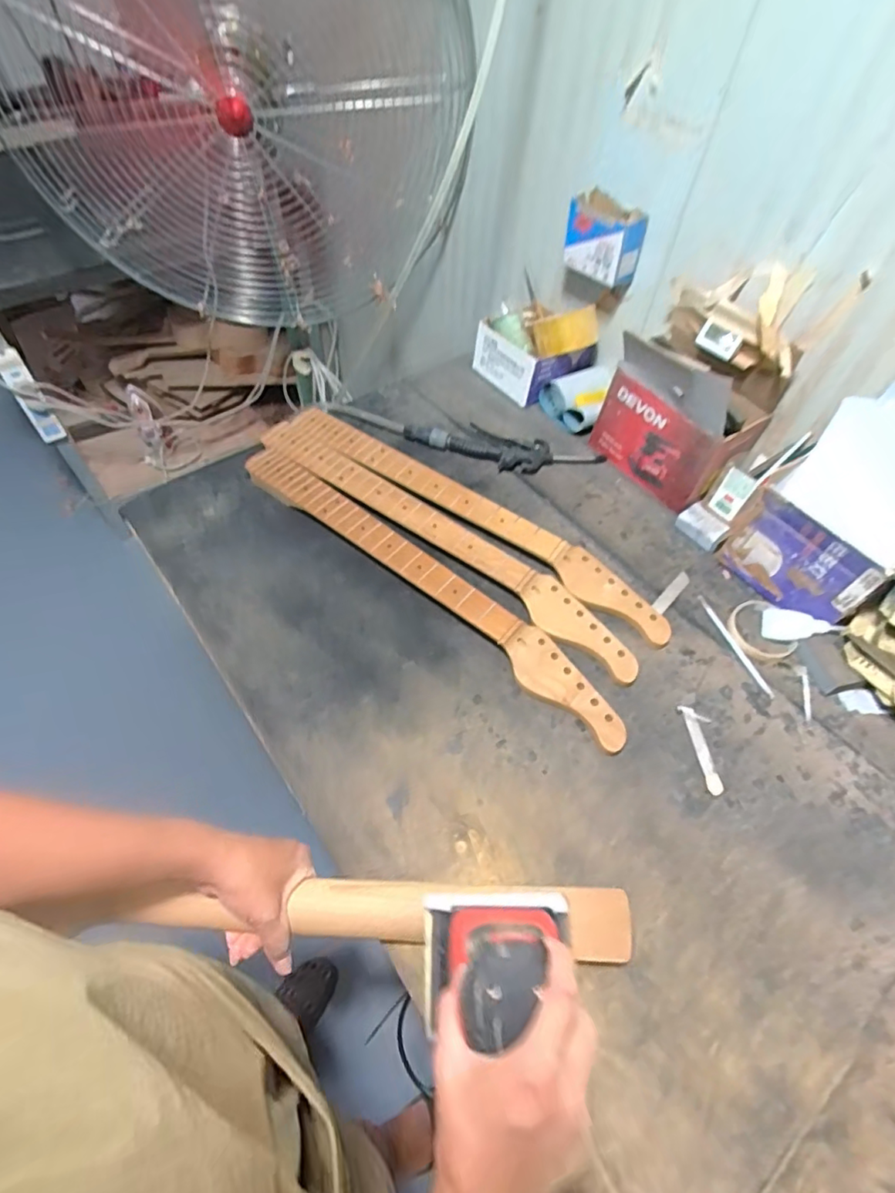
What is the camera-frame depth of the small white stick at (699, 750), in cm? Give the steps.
Edge pixels: (689, 706), (722, 795)
Physical size across the line of sight ≈ 11.0 cm
Size in pixels = √((722 − 689)² + (795 − 706)²) = 95 px
Focal length ≈ 550 px
Distance = focal length × physical size / size in pixels = 550 × 11.0 / 95 = 63.7 cm
